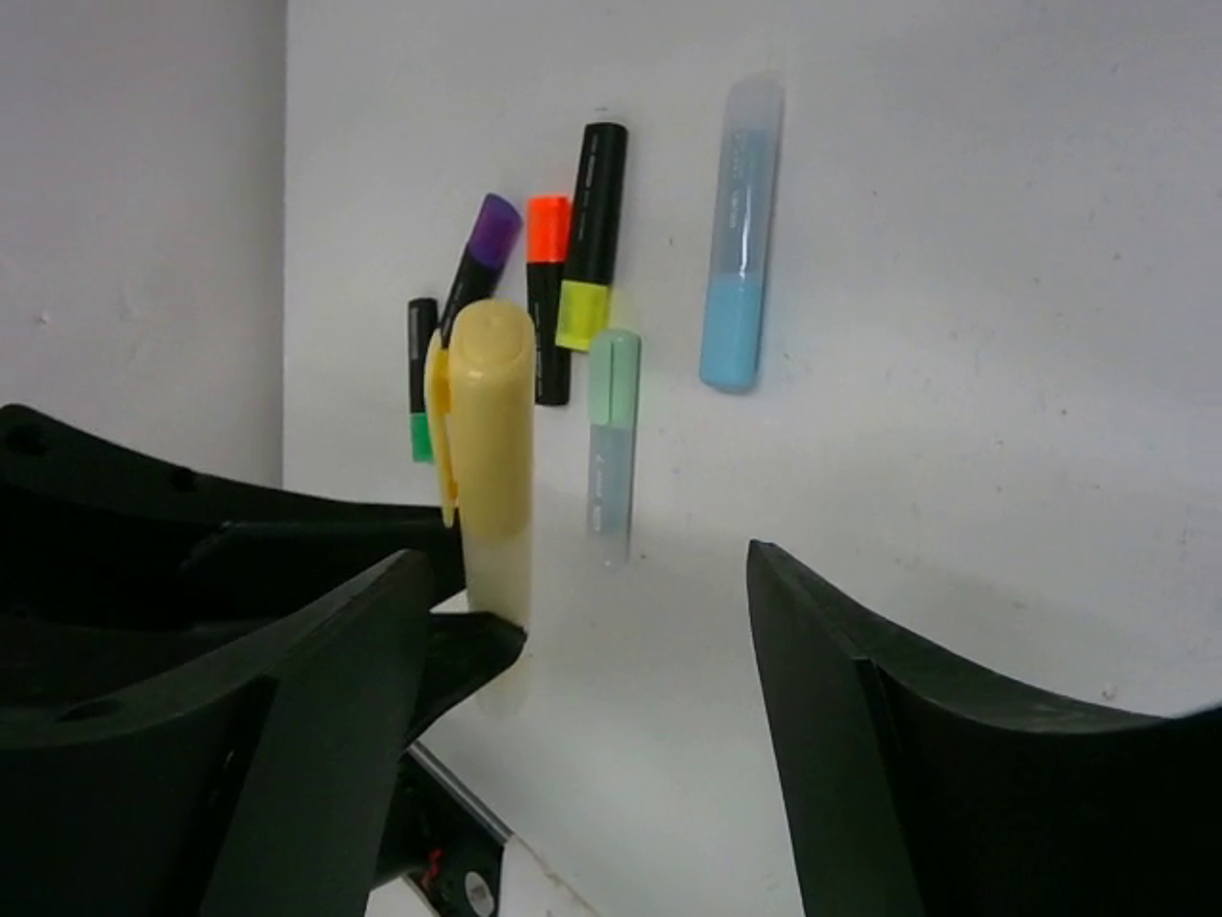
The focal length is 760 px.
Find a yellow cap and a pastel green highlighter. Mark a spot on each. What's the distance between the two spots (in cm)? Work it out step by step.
Yellow cap: at (583, 300), depth ≈ 35.8 cm
Pastel green highlighter: at (617, 348), depth ≈ 35.4 cm
Difference across the image ≈ 2.8 cm
Depth difference = 35.8 − 35.4 = 0.4 cm
Distance = √(difference across the image² + depth difference²) = √(2.8² + 0.4²) = 2.8 cm
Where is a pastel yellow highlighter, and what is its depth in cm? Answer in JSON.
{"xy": [478, 377], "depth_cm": 11.9}
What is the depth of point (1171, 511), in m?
0.210
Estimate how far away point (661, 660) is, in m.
0.362
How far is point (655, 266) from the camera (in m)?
0.341
